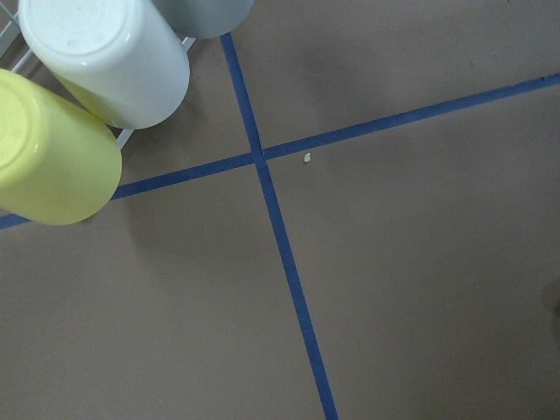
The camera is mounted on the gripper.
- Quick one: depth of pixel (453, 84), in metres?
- 0.357 metres
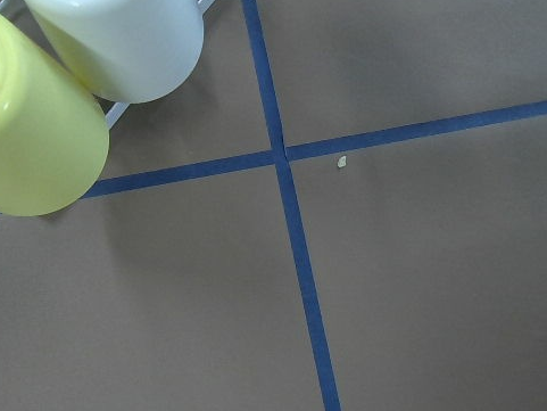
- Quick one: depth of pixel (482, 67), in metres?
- 0.365 metres
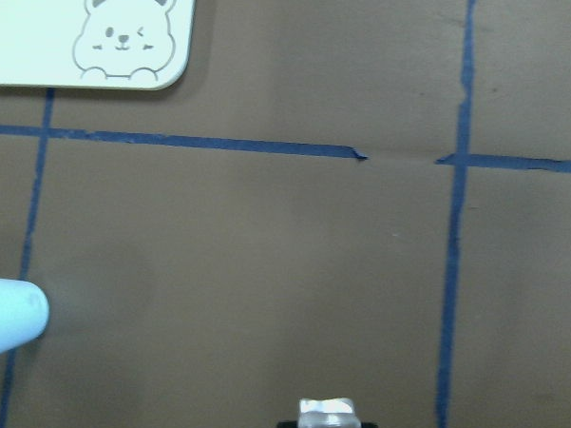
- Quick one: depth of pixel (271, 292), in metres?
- 0.372 metres
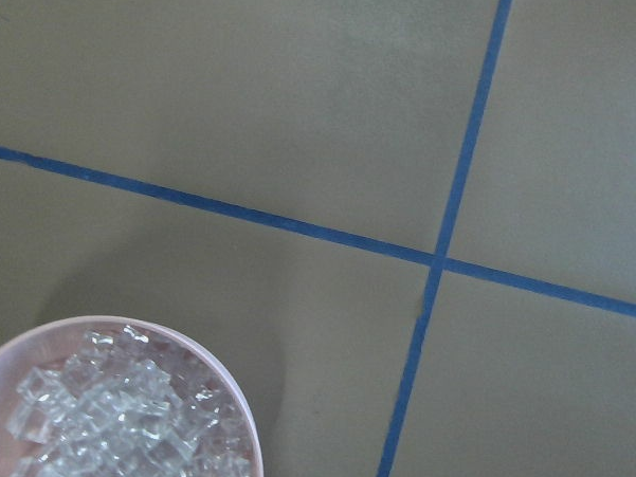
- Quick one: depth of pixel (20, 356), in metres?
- 0.312 metres
